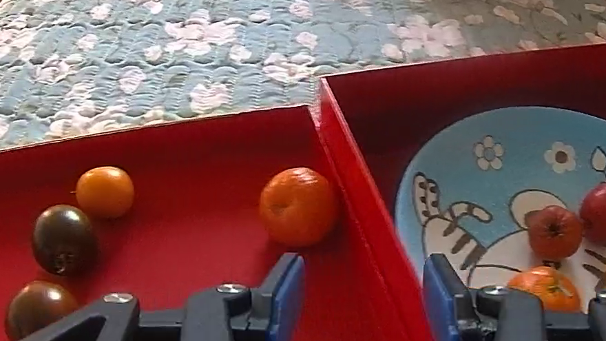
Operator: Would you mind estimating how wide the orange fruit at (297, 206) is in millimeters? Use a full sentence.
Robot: For the orange fruit at (297, 206), the width is 39 millimetres.
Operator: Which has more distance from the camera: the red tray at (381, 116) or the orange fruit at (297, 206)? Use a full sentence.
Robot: Looking at the orange fruit at (297, 206) and the red tray at (381, 116), the one further back is the red tray.
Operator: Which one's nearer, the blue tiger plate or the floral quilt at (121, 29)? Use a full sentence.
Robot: In this photo, of the blue tiger plate and the floral quilt, the one closer to the camera is the blue tiger plate.
